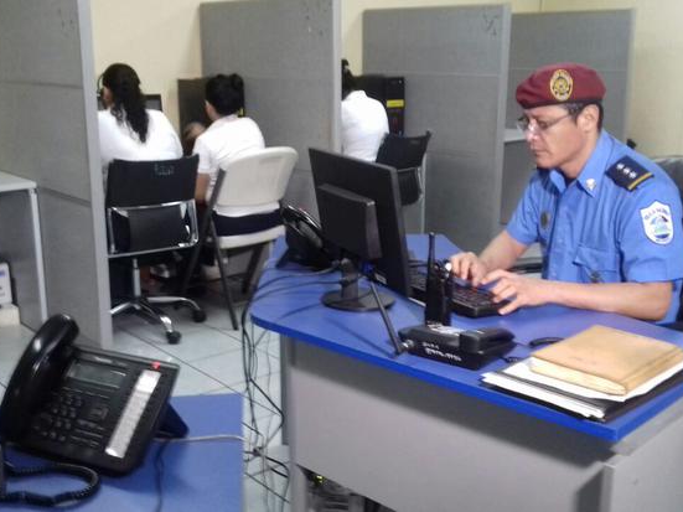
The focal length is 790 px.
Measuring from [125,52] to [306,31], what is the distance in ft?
3.91

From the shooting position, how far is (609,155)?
2066 millimetres

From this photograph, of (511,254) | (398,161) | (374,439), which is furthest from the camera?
(398,161)

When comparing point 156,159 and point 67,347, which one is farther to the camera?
point 156,159

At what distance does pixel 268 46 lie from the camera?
4.10 m

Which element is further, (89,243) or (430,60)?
(430,60)

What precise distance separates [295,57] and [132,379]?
288 centimetres

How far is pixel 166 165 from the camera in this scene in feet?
11.2

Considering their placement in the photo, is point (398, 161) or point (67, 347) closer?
point (67, 347)

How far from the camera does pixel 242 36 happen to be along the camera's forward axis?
14.1 feet

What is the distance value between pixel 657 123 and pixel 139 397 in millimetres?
5752

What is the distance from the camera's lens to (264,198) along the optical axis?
3.81m

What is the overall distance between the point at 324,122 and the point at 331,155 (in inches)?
84.4

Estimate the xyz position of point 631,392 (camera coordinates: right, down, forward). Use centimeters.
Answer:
(47, 22, 129)

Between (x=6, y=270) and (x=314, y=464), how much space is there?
2.56m

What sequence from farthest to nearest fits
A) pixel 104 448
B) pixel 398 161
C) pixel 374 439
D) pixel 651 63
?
pixel 651 63
pixel 398 161
pixel 374 439
pixel 104 448

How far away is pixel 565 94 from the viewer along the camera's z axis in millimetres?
1987

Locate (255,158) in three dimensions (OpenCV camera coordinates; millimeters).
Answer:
(-386, -442, 3572)

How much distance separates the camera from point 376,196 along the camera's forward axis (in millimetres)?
1590

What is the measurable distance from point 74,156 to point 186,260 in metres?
0.91

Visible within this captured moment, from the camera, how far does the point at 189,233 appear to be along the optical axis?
366 cm

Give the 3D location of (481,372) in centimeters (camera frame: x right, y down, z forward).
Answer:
(26, 21, 145)

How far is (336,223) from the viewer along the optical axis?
173 cm
